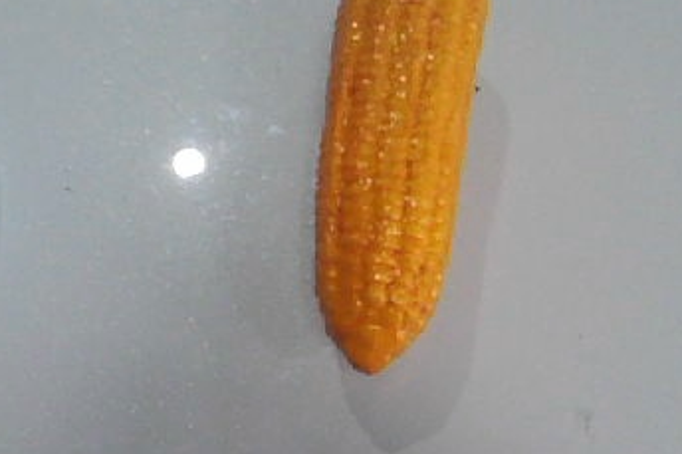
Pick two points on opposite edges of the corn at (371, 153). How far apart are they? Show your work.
True size: about 4.0 cm
Edges: (322, 146), (461, 167)
Apparent size = sqrt((461 - 322)^2 + (167 - 146)^2) = 141 px
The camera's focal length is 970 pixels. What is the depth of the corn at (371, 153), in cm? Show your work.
Distance = focal length * true size / apparent size = 970 * 4.0 / 141 = 27.5 cm
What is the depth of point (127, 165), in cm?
33.2
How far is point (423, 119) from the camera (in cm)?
27.8
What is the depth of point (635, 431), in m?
0.277
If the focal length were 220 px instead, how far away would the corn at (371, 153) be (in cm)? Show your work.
Distance = focal length * true size / apparent size = 220 * 4.0 / 141 = 6.2 cm
